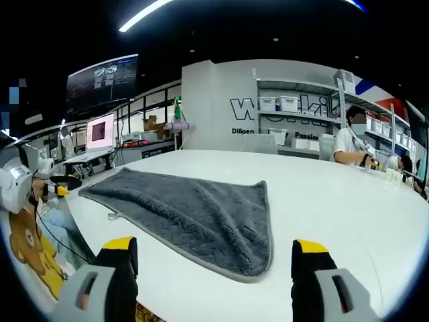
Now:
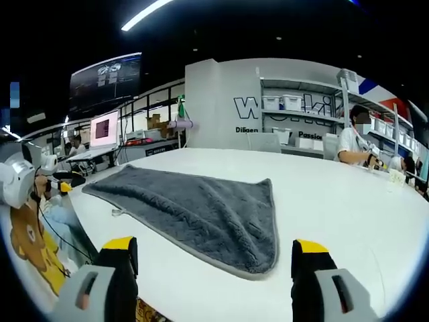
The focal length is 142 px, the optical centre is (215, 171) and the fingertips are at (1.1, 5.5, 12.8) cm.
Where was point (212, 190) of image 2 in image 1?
[207, 193]
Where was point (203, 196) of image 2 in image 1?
[198, 199]
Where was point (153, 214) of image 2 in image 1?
[148, 217]
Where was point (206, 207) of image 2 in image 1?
[201, 210]
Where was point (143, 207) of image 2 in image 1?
[138, 211]
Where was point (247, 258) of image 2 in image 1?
[241, 261]
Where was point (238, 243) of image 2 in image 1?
[233, 246]
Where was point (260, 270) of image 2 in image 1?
[254, 273]
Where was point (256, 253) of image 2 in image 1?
[250, 257]
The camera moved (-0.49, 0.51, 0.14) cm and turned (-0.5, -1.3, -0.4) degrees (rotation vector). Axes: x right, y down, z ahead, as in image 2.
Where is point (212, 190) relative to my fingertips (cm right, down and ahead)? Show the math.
In image 1: (207, 193)
Lens distortion: small
Corrected for the turn = (207, 193) rotated by (0.5, 1.3, 0.4) degrees = (210, 192)
Disparity in x = 210 - 212 = -2 px, too small to triangulate
Depth ≈ 38.0 cm
Right of the camera = (x - centre x) · depth / focal length = (212 - 215) · 38.0 / 142 = -0.8 cm
Down from the camera = (y - centre y) · depth / focal length = (190 - 171) · 38.0 / 142 = 5.1 cm
Offset = (right, down, depth) - fingertips = (-0.8, 5.1, 38.0) - (1.1, 5.5, 12.8) = (-1.9, -0.4, 25.2) cm
Would closing now pinch that exact spot? no
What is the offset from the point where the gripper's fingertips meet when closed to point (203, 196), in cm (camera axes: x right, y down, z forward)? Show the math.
In image 1: (198, 199)
Lens distortion: small
Corrected for the turn = (198, 199) rotated by (0.5, 1.3, 0.4) degrees = (201, 198)
Disparity in x = 201 - 203 = -2 px, too small to triangulate
Depth ≈ 36.0 cm
Right of the camera = (x - centre x) · depth / focal length = (203 - 215) · 36.0 / 142 = -3.0 cm
Down from the camera = (y - centre y) · depth / focal length = (196 - 171) · 36.0 / 142 = 6.3 cm
Offset = (right, down, depth) - fingertips = (-3.0, 6.3, 36.0) - (1.1, 5.5, 12.8) = (-4.1, 0.8, 23.2) cm
Would closing now pinch that exact spot? no
